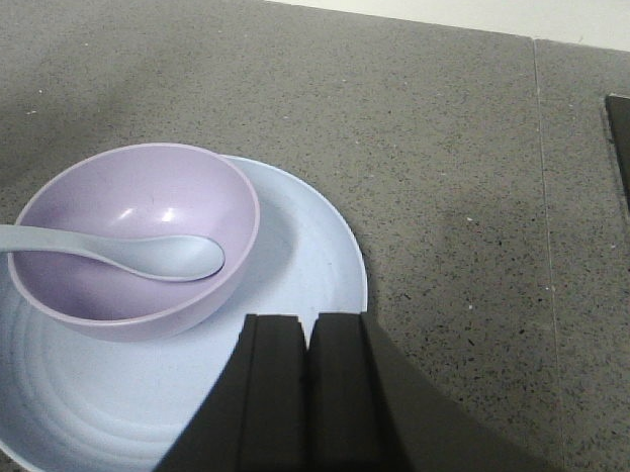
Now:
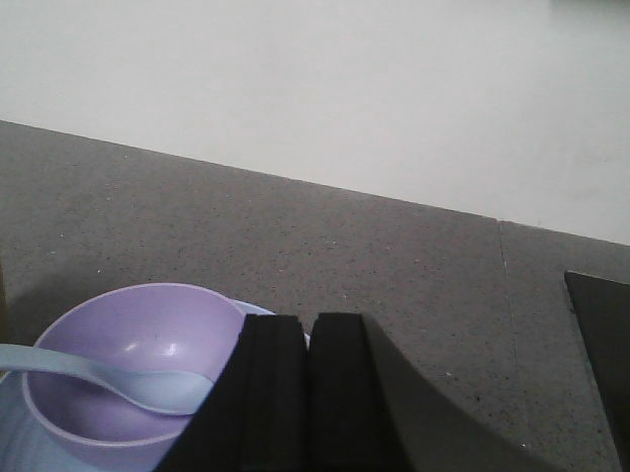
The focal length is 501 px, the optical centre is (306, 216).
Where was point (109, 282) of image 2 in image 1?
[99, 142]
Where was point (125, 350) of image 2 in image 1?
[120, 217]
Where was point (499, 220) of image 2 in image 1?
[534, 39]
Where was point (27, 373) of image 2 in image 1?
[14, 255]
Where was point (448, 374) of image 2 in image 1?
[469, 219]
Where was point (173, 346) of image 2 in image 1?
[172, 209]
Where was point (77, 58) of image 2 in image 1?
out of view
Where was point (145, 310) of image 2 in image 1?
[136, 174]
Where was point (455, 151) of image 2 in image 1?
out of view
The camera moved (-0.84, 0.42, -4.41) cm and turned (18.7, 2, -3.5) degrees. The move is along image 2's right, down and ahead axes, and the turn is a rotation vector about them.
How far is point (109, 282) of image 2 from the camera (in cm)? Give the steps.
In image 1: (99, 142)
Lens distortion: small
With the camera's turn undone = (99, 142) rotated by (-18.7, -2, 3.5) degrees = (78, 294)
Shift in x = 78 − 109 = -31 px
Pixels from centre = 78 − 306 = -228 px
Depth = (focal length × move right − pixels from centre × move ahead) ÷ shift = (501 × (-0.84) − (-228) × (-4.41)) ÷ (-31) = (-420.84 − 1005.48) ÷ (-31) = -1426.32 ÷ (-31) = 46.0 cm
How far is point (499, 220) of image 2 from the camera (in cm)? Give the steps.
In image 1: (534, 39)
Lens distortion: small
With the camera's turn undone = (534, 39) rotated by (-18.7, -2, 3.5) degrees = (507, 223)
Shift in x = 507 − 499 = 8 px, too small to triangulate
Depth by eye ≈ 63.4 cm
